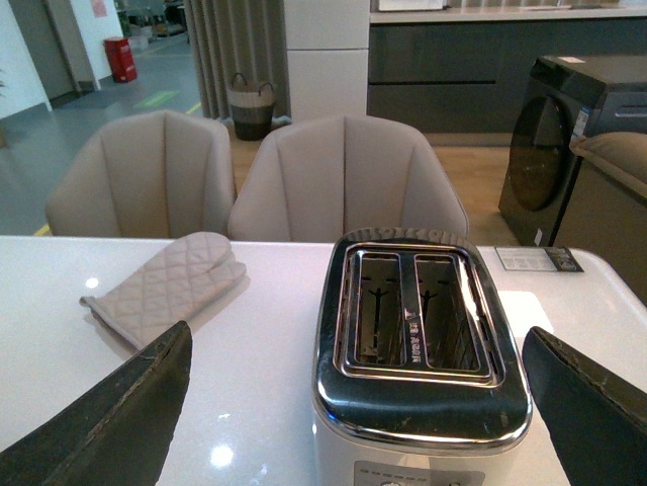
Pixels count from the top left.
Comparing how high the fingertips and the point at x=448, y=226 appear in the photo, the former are lower.
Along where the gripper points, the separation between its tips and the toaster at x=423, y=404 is 9.8 centimeters.
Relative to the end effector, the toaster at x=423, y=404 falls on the right.
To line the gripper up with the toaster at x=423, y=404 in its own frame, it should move 5.6 centimeters to the right and 14.7 centimeters down.
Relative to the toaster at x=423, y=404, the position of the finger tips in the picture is higher.
